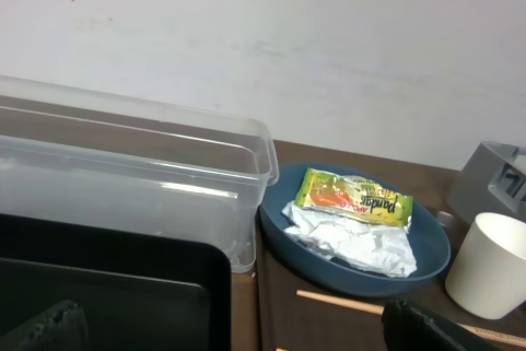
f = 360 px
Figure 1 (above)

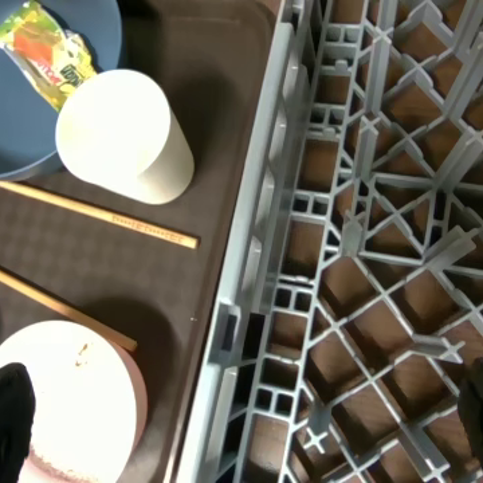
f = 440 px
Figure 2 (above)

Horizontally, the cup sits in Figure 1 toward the right.
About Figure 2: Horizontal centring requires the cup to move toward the right.
